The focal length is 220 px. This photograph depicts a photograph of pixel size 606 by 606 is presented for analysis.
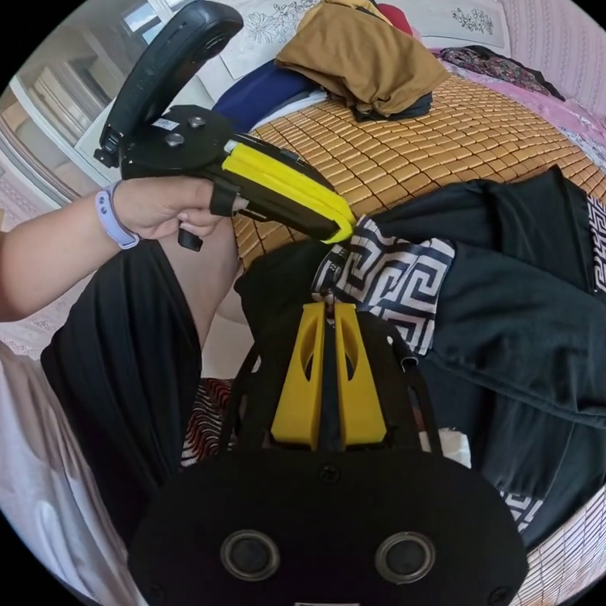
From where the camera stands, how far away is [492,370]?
0.426 ft

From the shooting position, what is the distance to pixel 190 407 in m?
0.253

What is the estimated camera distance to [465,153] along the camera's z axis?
0.216 meters

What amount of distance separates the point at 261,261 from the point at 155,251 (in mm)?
131

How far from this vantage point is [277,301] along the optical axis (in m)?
0.225

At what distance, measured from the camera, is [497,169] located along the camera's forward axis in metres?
0.191

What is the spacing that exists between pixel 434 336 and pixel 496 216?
0.166 metres

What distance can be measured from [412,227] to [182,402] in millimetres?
334

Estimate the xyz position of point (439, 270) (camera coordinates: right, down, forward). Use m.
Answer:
(0.115, -0.028, 0.159)

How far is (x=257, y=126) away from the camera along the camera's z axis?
1.391 ft

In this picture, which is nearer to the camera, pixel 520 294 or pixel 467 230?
pixel 520 294

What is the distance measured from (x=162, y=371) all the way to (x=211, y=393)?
15.9cm

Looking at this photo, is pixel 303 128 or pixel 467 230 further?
pixel 303 128

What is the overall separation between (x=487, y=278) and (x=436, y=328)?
0.235ft

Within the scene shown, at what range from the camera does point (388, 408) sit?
0.061 meters

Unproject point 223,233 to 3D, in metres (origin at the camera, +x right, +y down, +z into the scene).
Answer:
(-0.115, -0.099, 0.295)

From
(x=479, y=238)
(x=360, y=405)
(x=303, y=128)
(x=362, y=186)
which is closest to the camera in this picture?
(x=360, y=405)

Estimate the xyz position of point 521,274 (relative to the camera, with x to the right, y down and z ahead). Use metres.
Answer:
(0.206, -0.028, 0.137)

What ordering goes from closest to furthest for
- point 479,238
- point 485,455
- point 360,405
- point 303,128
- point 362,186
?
point 360,405 → point 485,455 → point 479,238 → point 362,186 → point 303,128

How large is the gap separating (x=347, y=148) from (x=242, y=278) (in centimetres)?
25.7

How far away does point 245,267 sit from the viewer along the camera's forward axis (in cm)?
27.2

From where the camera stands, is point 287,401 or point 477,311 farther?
point 477,311

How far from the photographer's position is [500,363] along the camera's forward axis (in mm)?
127
